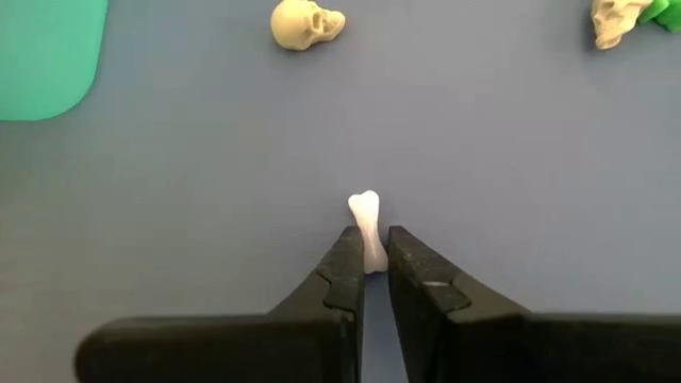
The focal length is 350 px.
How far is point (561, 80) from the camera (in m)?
0.12
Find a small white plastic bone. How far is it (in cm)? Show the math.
Pixel: (363, 202)
Endpoints: (362, 194), (381, 272)
Apparent span = √((381 − 362)² + (272 − 194)²) = 80 px
True span ≈ 2.5 cm
Depth = focal length × true span / apparent span = 350 × 2.5 / 80 = 10.9 cm
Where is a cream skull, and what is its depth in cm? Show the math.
Pixel: (305, 25)
Endpoints: (270, 25), (344, 25)
Apparent span = 344 − 270 = 74 px
True span ≈ 2.5 cm
Depth = focal length × true span / apparent span = 350 × 2.5 / 74 = 11.8 cm
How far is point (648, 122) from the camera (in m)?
0.12
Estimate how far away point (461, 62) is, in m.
0.12
